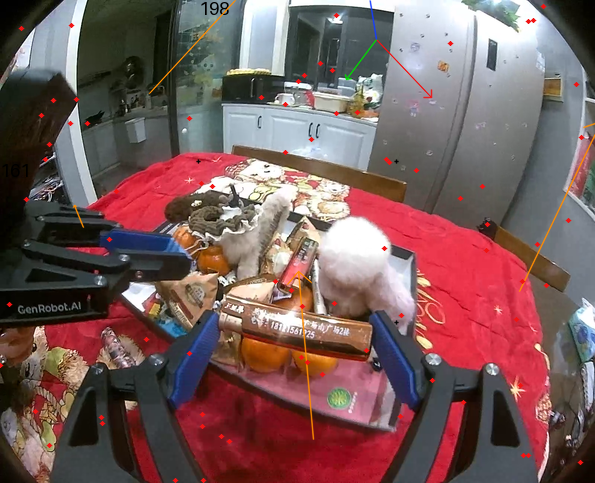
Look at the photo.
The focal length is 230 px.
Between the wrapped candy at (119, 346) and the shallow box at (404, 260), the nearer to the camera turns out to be the wrapped candy.
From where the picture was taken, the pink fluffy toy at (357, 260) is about 0.16 m away.
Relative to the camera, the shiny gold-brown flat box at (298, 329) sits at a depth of 0.11 m.
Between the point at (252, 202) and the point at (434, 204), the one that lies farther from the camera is the point at (434, 204).
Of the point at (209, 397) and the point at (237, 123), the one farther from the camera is the point at (237, 123).
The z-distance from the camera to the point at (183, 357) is 0.07 m.
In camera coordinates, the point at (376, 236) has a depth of 0.16 m.
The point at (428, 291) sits 0.25 m from the camera.
